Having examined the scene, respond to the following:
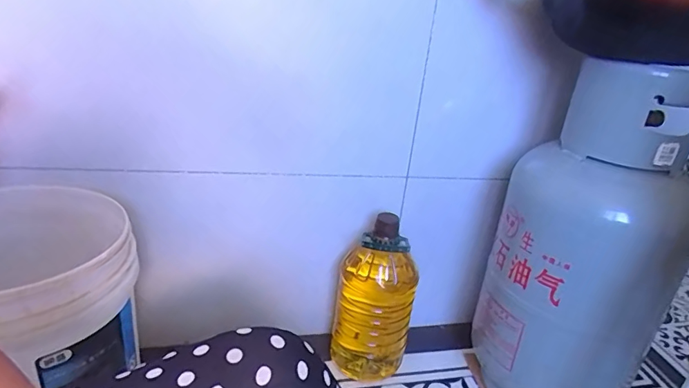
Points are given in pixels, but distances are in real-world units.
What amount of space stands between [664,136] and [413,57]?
0.41 m

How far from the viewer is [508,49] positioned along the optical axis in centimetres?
77.6

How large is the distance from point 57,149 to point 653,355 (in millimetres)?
1321

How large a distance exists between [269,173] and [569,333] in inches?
22.98

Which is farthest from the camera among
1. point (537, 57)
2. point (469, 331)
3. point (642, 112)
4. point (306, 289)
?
point (469, 331)

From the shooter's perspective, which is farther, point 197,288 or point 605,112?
point 197,288

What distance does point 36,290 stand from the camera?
0.59 metres

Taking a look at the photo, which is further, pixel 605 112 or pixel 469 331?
pixel 469 331

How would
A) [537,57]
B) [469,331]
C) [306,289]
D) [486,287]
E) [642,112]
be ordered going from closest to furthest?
[642,112]
[537,57]
[486,287]
[306,289]
[469,331]

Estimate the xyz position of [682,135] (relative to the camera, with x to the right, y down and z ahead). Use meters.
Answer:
(0.478, -0.082, 0.627)

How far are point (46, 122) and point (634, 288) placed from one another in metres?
0.94

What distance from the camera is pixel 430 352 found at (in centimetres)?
103.5

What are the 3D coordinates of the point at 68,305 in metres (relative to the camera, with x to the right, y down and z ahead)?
(-0.349, 0.142, 0.605)

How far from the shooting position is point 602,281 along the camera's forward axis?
63.8 centimetres

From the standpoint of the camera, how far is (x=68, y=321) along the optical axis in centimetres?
60.4

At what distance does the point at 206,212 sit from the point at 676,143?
0.77m

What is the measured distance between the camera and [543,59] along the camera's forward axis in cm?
77.3

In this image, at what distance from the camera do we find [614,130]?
649 mm

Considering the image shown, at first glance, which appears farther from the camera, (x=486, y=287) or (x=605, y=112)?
(x=486, y=287)

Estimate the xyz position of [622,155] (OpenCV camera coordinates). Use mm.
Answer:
(406, -55, 653)

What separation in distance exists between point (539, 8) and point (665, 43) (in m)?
0.19

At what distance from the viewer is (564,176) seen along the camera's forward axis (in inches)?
29.09

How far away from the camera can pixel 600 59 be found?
63.4 cm
